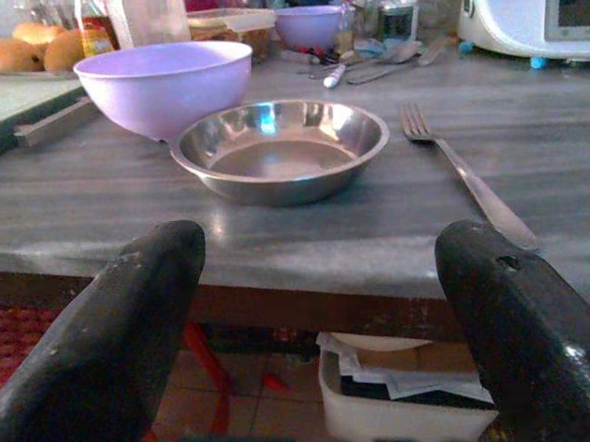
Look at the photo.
<question>Taking 2 in as the threshold, is point (499, 255) beyond it from the camera?
A. No B. Yes</question>
<answer>B</answer>
<question>What's the distance from my viewpoint to point (16, 125)?
A. 7.0 in B. 12.8 in</question>
<answer>B</answer>
<question>Tell me if point (389, 122) is farther away than point (523, 196).
A. No B. Yes</question>
<answer>B</answer>
<question>Camera distance of the dish at (278, 148)?
A. 10.8 in B. 20.3 in</question>
<answer>A</answer>
